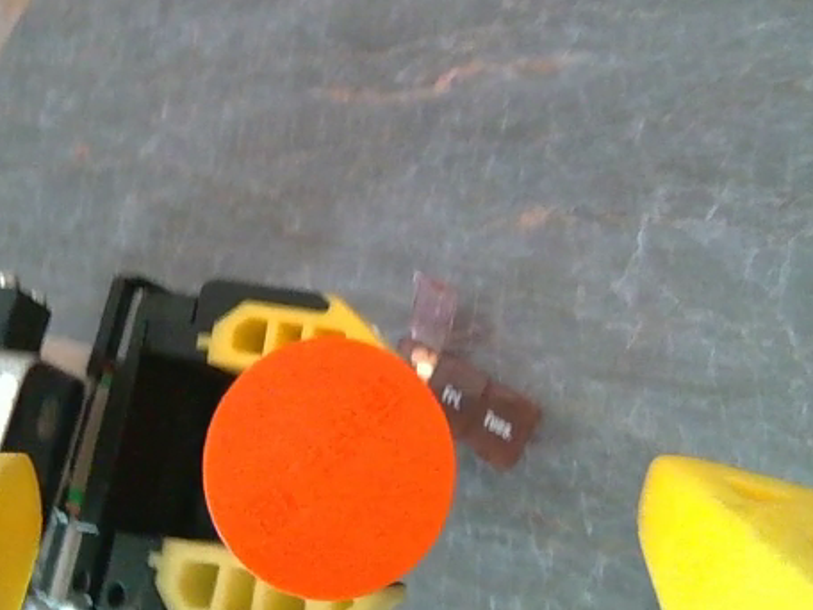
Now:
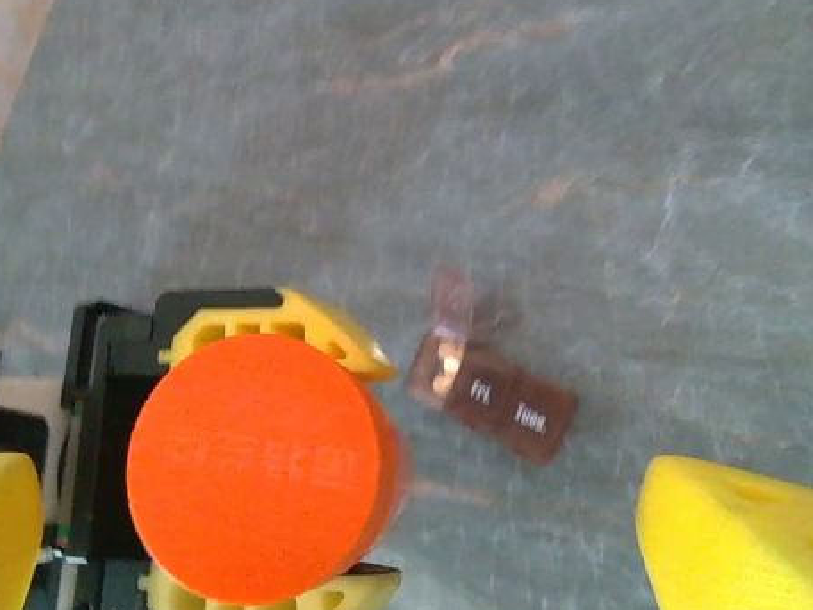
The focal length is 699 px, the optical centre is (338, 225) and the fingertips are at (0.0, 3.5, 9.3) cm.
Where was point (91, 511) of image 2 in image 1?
[109, 482]
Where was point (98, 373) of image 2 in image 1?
[133, 348]
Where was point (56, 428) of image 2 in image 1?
[85, 396]
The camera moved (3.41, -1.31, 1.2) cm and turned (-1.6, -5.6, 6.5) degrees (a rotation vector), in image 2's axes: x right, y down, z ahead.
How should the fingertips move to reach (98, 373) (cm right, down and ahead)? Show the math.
Match in image 1: (133, 348)
Lens distortion: small
Corrected for the turn = (133, 348) rotated by (1.6, 5.6, -6.5) degrees = (220, 343)
Parallax in x = 220 − 98 = 122 px
Pixels from centre = 220 − 338 = -118 px
Depth = (focal length × move right − pixels from centre × move ahead) / parallax = (699 × 3.41 − (-118) × 1.2) / 122 = (2383.59 − (-141.6)) / 122 = 2525.19 / 122 = 20.7 cm
Right of the camera = (x − centre x) × depth / focal length = (98 − 338) × 20.7 / 699 = -7.1 cm
Down from the camera = (y − centre y) × depth / focal length = (373 − 225) × 20.7 / 699 = 4.4 cm
Offset = (right, down, depth) − fingertips = (-7.1, 4.4, 20.7) − (0.0, 3.5, 9.3) = (-7.1, 0.9, 11.4) cm
Is that point where the fingertips would close? no
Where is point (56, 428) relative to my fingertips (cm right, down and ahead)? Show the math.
Match in image 1: (85, 396)
Lens distortion: small
Corrected for the turn = (85, 396) rotated by (1.6, 5.6, -6.5) degrees = (180, 394)
Parallax in x = 180 − 56 = 124 px
Pixels from centre = 180 − 338 = -158 px
Depth = (focal length × move right − pixels from centre × move ahead) / parallax = (699 × 3.41 − (-158) × 1.2) / 124 = (2383.59 − (-189.6)) / 124 = 2573.19 / 124 = 20.8 cm
Right of the camera = (x − centre x) × depth / focal length = (56 − 338) × 20.8 / 699 = -8.4 cm
Down from the camera = (y − centre y) × depth / focal length = (428 − 225) × 20.8 / 699 = 6.0 cm
Offset = (right, down, depth) − fingertips = (-8.4, 6.0, 20.8) − (0.0, 3.5, 9.3) = (-8.4, 2.5, 11.5) cm
Is that point where the fingertips would close? no
